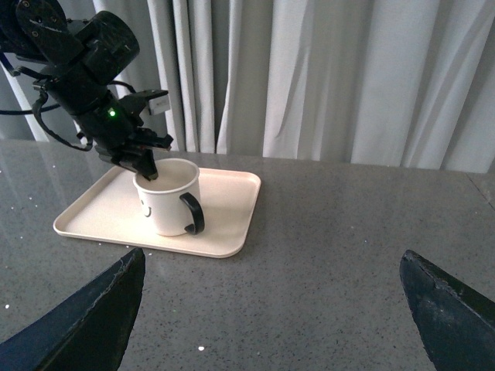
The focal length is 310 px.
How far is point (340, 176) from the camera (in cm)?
62.0
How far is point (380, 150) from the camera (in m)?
0.63
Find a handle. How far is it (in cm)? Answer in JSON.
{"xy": [188, 199], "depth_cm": 42.3}
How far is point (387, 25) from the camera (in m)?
0.50
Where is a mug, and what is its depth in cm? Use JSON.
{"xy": [171, 197], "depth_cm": 41.6}
